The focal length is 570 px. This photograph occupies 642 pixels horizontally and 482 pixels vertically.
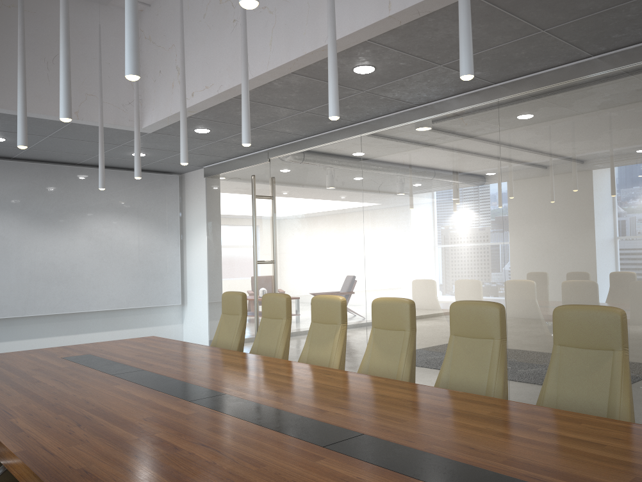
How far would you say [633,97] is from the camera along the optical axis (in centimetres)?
491

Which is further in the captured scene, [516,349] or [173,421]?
[516,349]

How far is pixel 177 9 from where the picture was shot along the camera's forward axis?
260 inches

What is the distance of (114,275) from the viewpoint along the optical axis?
10015 millimetres

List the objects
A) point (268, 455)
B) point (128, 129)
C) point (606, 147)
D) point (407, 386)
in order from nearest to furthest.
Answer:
point (268, 455)
point (407, 386)
point (606, 147)
point (128, 129)

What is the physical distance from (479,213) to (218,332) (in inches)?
126

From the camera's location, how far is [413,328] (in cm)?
452

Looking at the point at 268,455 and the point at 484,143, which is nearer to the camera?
the point at 268,455

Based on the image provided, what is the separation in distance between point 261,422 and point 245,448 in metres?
0.41

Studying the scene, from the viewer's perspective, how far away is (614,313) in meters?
3.34

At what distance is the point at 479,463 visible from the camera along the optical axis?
226cm

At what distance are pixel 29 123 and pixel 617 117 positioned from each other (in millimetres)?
6491

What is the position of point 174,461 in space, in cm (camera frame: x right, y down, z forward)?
(-61, 93, 238)

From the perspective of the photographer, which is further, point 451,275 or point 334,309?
point 451,275

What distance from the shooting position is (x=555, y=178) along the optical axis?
5.43 meters

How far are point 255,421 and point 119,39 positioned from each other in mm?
5893

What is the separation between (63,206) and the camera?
9504 millimetres

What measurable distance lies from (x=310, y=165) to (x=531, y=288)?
12.2ft

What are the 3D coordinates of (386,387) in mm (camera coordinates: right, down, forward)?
(419, 944, 3658)

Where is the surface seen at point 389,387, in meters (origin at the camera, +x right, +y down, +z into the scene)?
(0.44, 0.94, 3.66)

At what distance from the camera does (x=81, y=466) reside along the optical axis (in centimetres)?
236

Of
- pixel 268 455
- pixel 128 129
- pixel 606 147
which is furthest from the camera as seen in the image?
pixel 128 129

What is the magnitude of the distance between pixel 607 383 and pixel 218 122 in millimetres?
5405
